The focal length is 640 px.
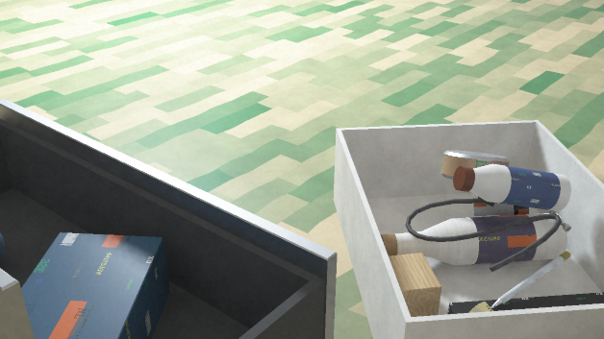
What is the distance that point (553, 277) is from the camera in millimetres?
807

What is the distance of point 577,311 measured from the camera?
581 mm

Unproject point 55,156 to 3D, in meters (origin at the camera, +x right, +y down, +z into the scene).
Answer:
(-0.250, -0.014, 0.649)

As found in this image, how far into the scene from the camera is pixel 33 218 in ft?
2.27

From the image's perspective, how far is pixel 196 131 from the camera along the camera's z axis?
1.18 m

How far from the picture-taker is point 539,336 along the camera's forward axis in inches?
23.29

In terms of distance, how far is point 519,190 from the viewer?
30.19 inches

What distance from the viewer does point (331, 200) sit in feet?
3.18

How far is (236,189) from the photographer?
39.16 inches

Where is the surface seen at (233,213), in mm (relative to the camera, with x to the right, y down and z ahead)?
(-55, 36, 514)

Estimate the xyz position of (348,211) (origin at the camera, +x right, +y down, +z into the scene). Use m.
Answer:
(0.061, 0.055, 0.838)

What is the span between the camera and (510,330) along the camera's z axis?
0.58 meters
